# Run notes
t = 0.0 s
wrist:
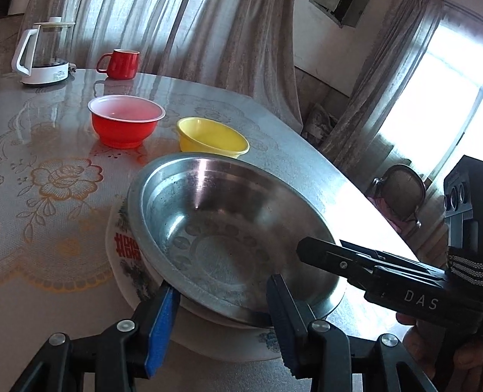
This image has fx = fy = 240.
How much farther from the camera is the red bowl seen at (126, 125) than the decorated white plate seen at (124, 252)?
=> roughly 12.0 centimeters
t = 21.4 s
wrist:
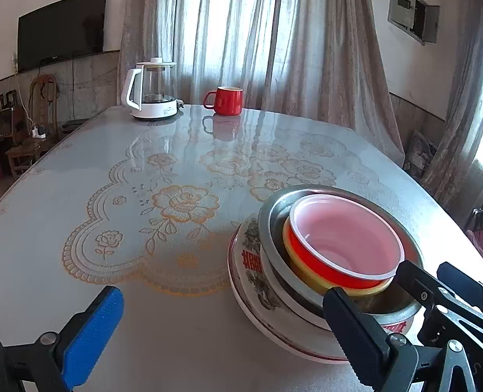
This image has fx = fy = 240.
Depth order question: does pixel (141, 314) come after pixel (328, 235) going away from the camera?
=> no
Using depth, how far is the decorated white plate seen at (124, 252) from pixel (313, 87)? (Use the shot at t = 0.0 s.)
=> roughly 285.3 centimeters
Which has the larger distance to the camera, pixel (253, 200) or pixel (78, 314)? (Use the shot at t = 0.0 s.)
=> pixel (253, 200)
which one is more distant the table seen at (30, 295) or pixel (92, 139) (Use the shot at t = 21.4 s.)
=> pixel (92, 139)
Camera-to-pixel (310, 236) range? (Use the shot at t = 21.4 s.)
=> roughly 23.0 centimeters
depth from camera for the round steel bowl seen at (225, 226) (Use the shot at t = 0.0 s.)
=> roughly 22.6 centimeters
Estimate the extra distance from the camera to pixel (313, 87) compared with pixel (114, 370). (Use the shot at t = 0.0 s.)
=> roughly 245.2 centimeters
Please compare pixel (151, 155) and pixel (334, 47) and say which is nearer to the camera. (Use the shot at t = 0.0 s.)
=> pixel (151, 155)
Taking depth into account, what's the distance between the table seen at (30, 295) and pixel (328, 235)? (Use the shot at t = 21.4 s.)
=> roughly 31.3 centimeters
